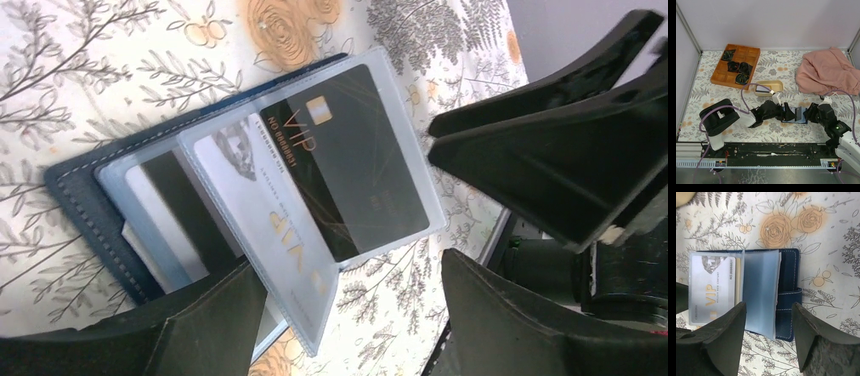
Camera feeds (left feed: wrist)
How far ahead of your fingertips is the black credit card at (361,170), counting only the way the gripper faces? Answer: About 3.9 centimeters.
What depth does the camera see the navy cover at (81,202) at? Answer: About 11.7 centimeters.
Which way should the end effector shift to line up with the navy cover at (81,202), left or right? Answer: Left.
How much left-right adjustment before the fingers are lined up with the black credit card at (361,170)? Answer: 0.2 centimeters right.
